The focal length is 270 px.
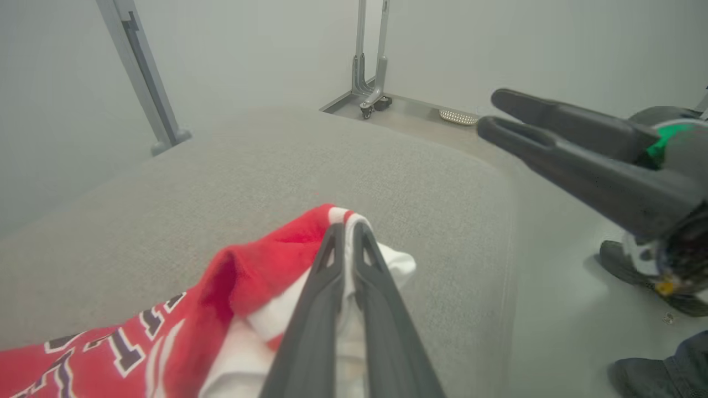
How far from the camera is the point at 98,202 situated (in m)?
0.301

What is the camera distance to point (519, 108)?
12.7cm

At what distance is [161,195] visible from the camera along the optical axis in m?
0.319

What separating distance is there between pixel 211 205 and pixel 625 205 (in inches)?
13.44

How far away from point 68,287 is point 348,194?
0.292m

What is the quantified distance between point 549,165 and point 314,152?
39.8 cm

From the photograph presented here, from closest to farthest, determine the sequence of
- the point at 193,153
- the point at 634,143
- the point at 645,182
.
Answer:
the point at 645,182 < the point at 634,143 < the point at 193,153

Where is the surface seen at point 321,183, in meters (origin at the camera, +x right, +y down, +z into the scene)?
(-0.045, -0.040, 0.383)

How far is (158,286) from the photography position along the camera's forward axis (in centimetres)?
22.5

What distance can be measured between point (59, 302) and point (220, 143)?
0.991 feet

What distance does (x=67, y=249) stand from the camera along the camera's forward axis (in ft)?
0.799

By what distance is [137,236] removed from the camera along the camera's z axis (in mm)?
264

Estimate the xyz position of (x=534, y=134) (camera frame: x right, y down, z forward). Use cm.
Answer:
(5.9, -2.6, 8.8)

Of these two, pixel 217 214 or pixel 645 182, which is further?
pixel 217 214

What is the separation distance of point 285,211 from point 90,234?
0.192 m

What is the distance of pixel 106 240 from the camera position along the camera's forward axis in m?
0.256

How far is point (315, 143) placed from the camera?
476 mm

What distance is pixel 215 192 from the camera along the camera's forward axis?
1.101 feet

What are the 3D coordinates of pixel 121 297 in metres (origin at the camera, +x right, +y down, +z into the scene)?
(-0.188, 0.069, 0.214)

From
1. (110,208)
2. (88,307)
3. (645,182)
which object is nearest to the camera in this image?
(645,182)

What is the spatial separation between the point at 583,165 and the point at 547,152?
0.034ft

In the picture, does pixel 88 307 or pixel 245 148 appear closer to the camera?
pixel 88 307

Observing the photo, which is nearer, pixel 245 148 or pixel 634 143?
pixel 634 143
